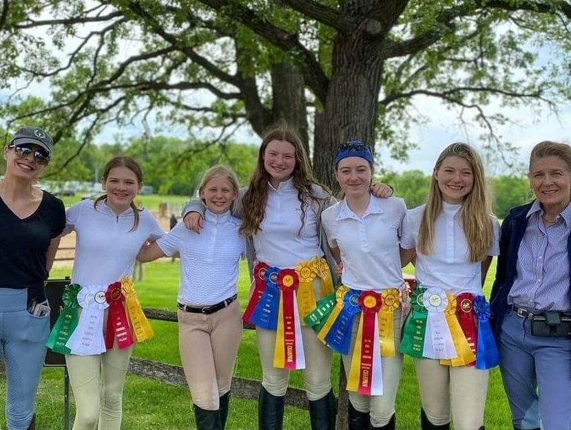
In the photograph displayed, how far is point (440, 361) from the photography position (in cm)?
318

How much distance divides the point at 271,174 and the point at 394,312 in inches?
45.4

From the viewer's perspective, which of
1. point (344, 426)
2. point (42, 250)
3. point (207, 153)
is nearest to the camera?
point (42, 250)

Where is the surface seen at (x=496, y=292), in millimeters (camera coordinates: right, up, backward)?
(1243, -459, -3334)

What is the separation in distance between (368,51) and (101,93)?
657 centimetres

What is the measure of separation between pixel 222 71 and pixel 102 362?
7382 mm

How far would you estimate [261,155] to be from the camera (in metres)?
3.76

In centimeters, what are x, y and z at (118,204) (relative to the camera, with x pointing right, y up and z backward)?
(-104, 6, -352)

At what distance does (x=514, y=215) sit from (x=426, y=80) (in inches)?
334

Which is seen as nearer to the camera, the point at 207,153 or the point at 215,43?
the point at 215,43

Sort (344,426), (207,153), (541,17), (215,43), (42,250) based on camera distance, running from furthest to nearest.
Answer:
(207,153), (215,43), (541,17), (344,426), (42,250)

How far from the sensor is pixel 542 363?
3.04 m

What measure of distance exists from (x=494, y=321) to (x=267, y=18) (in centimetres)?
459

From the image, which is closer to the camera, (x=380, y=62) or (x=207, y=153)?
(x=380, y=62)

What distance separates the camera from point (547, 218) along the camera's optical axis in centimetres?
314

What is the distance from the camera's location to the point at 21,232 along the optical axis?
126 inches

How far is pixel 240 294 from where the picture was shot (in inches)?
180

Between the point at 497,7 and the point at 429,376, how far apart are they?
4.55m

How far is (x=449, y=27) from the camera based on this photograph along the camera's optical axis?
6578 millimetres

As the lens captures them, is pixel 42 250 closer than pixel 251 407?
Yes

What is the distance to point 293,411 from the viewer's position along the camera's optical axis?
5289 mm

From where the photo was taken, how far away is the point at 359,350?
11.1ft

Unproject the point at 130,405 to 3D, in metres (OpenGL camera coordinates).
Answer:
(-1.51, -1.86, -5.50)
